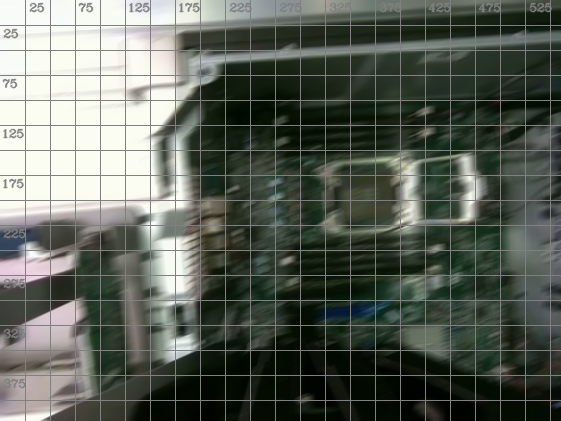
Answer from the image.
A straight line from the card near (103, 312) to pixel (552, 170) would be 18.5 in long.
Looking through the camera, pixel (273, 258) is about 13.8 in away.
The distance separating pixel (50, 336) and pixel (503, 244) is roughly 19.0 in.
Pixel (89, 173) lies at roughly 14.4 in from the camera.
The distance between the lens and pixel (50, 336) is 14.2 in.
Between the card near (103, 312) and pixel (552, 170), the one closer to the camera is the card near (103, 312).
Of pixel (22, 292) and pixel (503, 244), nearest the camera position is pixel (22, 292).
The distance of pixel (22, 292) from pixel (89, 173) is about 5.7 in.
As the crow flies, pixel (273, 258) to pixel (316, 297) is 2.3 in.
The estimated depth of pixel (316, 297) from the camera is 13.8 in.
